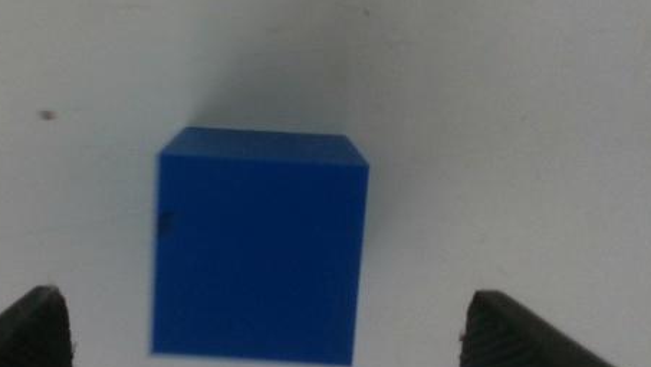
Euclidean distance, fingertips → the blue cube at (260, 242)?
Answer: 3.6 cm
